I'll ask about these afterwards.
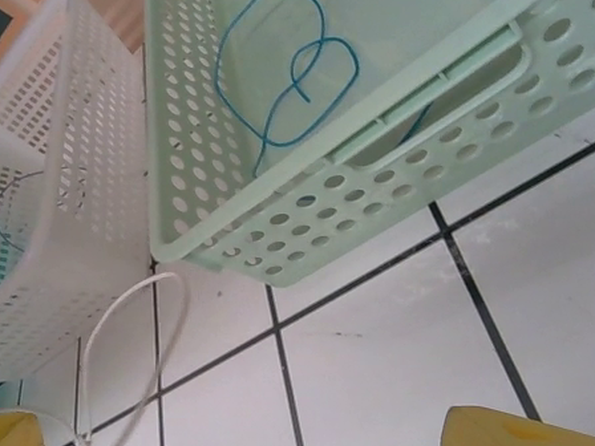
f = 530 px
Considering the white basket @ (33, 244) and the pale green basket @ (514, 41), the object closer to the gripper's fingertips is the pale green basket.
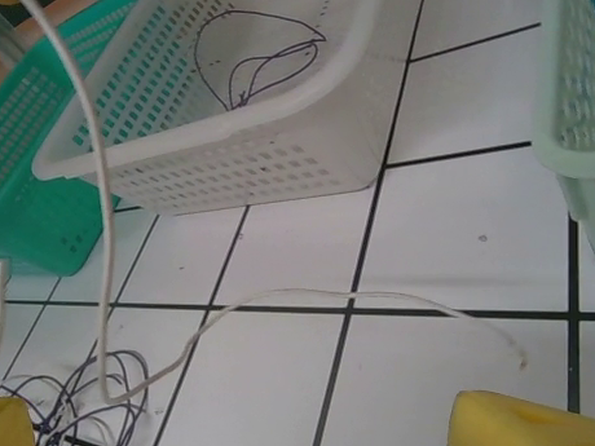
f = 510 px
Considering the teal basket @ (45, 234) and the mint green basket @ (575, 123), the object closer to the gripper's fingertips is the mint green basket.
